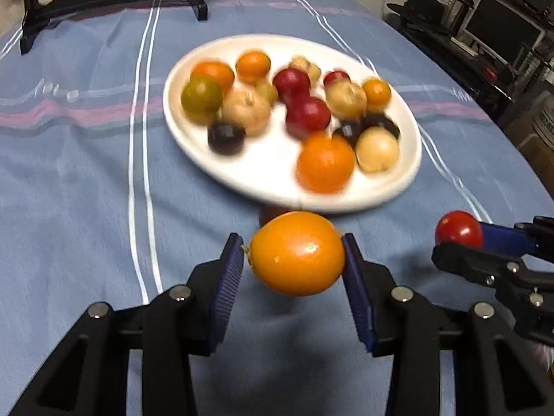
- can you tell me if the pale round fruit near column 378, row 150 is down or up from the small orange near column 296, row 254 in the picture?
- up
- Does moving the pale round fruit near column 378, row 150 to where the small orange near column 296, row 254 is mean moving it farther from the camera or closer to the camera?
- closer
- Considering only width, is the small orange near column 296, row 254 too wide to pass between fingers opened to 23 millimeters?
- yes
